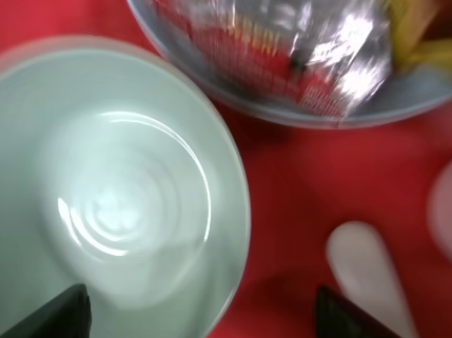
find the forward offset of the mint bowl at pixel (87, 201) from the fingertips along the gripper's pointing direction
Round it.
7 cm
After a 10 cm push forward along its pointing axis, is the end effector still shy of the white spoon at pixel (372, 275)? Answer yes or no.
no
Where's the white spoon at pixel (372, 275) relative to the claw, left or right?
right
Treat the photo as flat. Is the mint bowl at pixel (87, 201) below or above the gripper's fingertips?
above
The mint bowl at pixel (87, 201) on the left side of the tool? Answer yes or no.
yes
